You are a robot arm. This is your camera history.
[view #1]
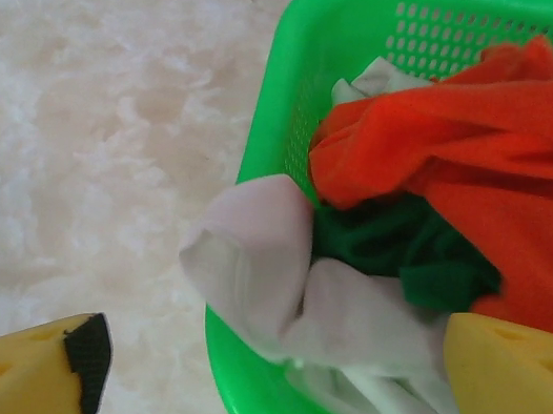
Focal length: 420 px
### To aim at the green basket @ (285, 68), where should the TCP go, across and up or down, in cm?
0.6 centimeters right; 3.0 centimeters up

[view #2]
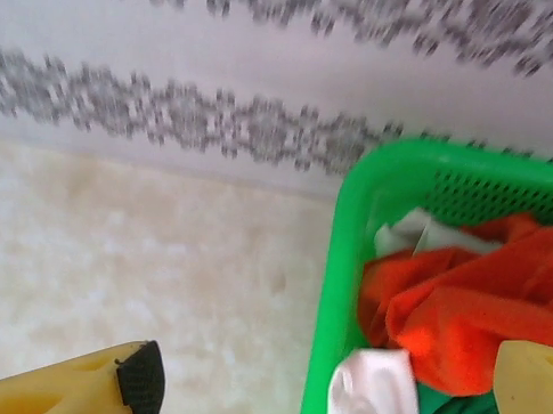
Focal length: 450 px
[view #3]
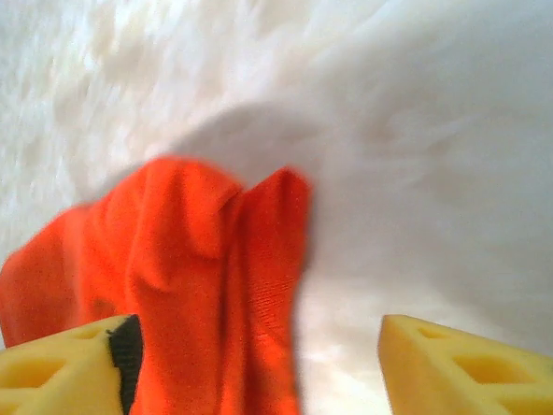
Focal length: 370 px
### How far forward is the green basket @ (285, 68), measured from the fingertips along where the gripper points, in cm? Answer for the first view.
14.8 centimeters

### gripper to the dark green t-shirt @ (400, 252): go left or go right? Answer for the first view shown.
Right

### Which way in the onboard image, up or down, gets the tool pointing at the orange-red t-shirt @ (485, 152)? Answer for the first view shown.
Up

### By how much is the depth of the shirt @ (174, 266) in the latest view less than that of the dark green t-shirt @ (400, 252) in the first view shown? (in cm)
3.8 centimeters

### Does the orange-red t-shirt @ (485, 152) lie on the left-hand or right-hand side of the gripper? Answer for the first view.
Right

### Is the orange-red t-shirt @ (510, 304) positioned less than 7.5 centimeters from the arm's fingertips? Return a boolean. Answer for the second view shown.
False

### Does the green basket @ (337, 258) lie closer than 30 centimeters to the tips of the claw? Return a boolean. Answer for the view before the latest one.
True

